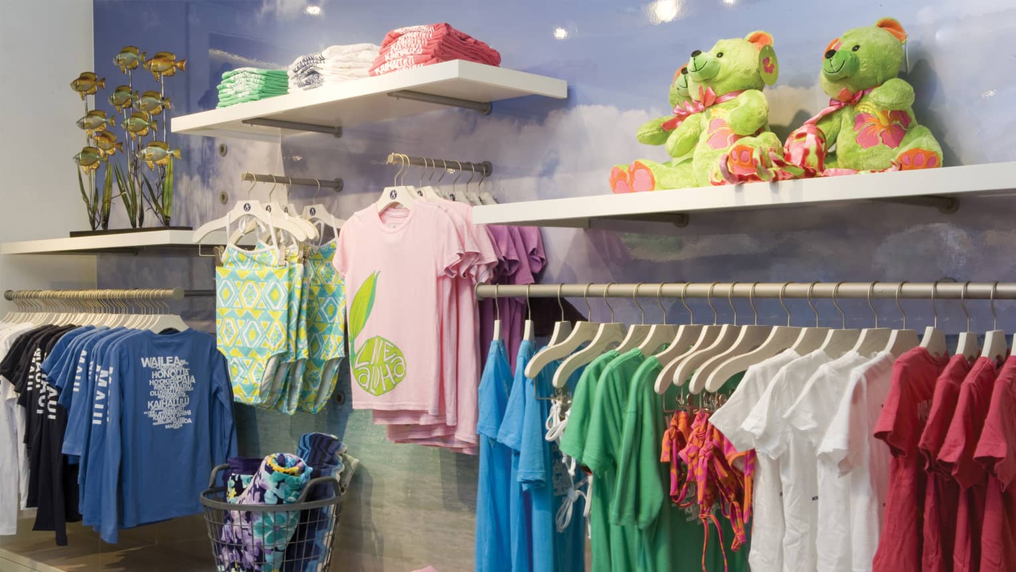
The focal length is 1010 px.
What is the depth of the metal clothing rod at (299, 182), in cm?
352.7
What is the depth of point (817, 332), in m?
2.15
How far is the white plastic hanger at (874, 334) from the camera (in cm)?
208.0
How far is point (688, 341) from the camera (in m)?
2.31
